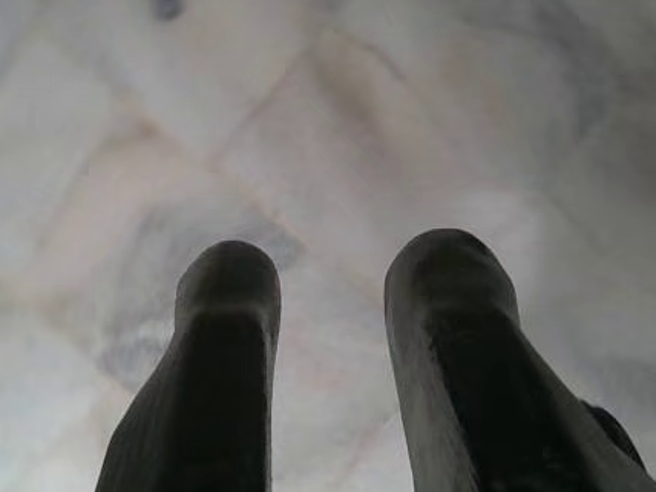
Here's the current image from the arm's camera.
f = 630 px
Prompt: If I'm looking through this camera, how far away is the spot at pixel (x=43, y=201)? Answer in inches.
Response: About 25.9 inches from the camera.

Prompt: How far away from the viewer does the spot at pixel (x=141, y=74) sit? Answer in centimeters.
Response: 64.5 centimeters from the camera.

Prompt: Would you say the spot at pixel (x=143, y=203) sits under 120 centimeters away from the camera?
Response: yes

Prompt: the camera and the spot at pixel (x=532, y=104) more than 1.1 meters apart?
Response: no

